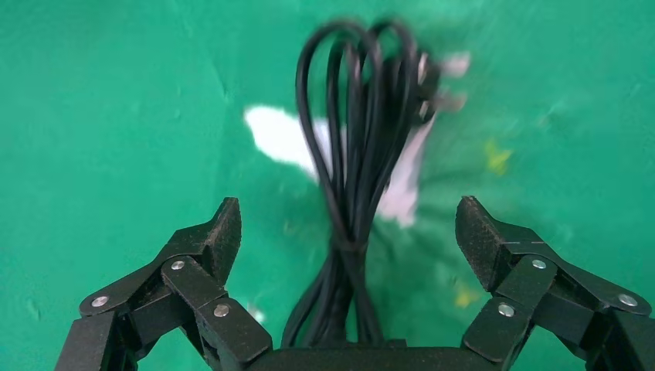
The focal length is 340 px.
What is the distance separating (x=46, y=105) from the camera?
0.262 m

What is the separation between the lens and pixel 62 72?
25.6 centimetres

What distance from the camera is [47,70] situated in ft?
0.852

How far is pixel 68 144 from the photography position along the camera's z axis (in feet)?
0.852

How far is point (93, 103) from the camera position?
0.251 metres

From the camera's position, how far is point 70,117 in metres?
0.257

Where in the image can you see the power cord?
(355,162)
